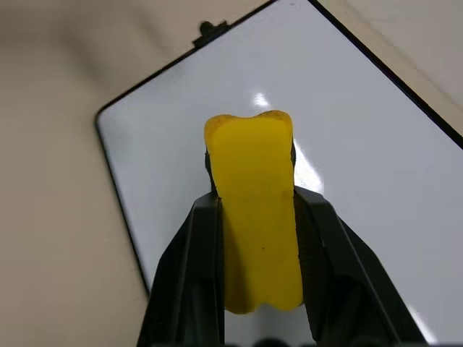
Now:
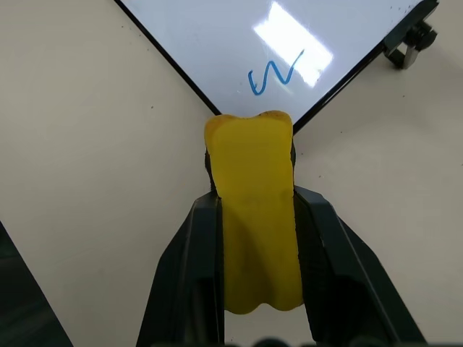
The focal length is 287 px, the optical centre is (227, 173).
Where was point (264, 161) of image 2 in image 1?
moved
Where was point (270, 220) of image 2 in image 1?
moved
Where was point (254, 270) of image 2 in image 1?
moved
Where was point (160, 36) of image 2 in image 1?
hidden
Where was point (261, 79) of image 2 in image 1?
out of view
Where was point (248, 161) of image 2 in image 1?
moved
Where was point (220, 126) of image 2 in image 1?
moved
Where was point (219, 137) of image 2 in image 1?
moved
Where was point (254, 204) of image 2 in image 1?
moved
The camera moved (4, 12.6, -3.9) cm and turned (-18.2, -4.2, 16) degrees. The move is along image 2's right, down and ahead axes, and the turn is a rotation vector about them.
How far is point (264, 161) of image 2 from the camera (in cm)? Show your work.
Match in image 1: it moved, so can't triangulate
Depth by eye ≈ 9.2 cm
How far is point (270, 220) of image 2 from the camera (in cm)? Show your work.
Match in image 1: it moved, so can't triangulate
Depth by eye ≈ 8.7 cm
